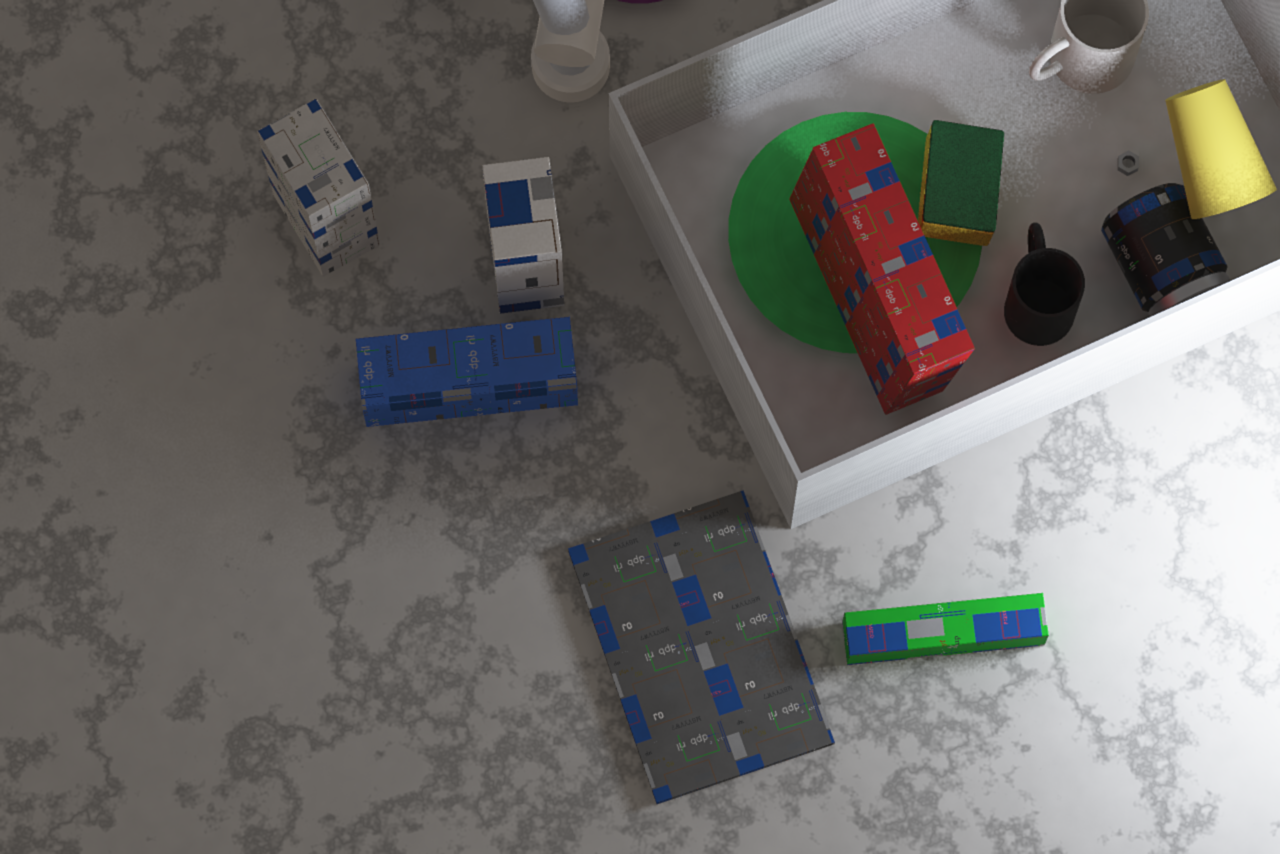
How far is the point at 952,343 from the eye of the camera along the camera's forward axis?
3.666 meters

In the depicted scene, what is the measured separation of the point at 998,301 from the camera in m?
3.879

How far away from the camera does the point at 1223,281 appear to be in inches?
149.89

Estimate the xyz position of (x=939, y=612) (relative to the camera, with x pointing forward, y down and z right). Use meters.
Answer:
(3.758, 0.168, 0.271)

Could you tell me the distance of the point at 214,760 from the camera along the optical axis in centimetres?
376.2

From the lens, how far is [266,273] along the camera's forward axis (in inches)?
153.07

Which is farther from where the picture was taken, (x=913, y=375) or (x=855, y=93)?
(x=855, y=93)

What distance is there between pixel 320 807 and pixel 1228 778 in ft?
2.695

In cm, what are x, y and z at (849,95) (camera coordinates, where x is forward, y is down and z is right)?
(393.4, -31.4, 19.8)

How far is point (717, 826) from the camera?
374.7cm

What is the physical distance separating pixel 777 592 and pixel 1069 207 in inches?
18.34

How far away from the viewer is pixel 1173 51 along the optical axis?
12.948 feet

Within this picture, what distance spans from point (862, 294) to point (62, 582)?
0.778 meters

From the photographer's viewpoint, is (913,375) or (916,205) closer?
(913,375)

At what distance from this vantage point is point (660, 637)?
378.3cm

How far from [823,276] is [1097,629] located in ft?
1.354
